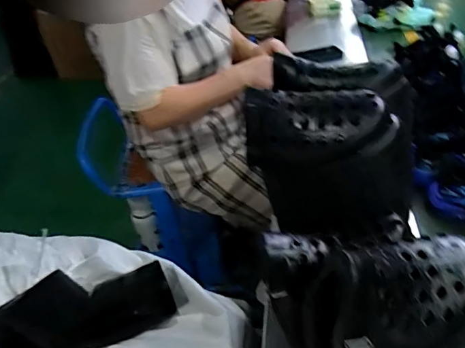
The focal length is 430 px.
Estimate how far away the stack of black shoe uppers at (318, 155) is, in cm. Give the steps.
Endpoints: (297, 56), (297, 233)
Real span ≈ 21.2 cm
Apparent span = 233 − 56 = 177 px
Depth = focal length × real span ÷ apparent span = 430 × 21.2 ÷ 177 = 51.5 cm
